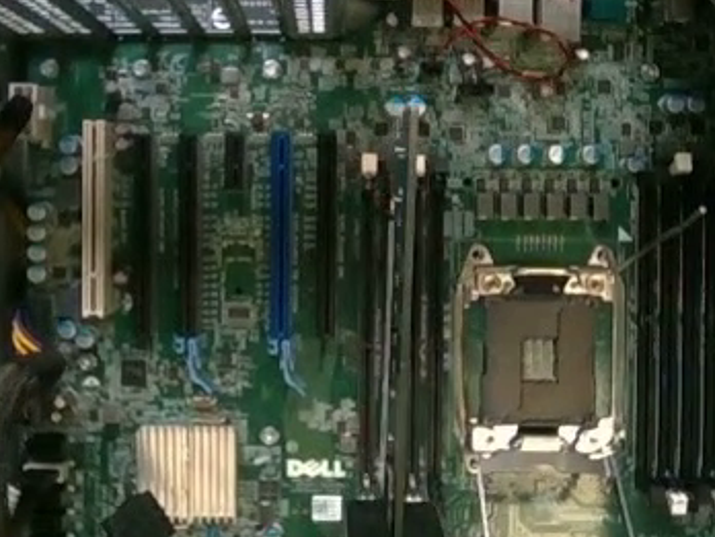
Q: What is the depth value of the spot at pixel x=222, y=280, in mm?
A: It's 366mm away.
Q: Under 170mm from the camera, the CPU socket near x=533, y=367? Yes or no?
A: no
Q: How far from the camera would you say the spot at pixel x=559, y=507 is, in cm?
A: 37.8cm, roughly.
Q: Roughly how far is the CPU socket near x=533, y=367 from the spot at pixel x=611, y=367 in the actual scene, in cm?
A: Just about 3.6cm.
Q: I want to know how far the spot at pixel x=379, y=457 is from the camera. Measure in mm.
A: I'd estimate 369mm.
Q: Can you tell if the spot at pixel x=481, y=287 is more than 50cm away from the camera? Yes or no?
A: no
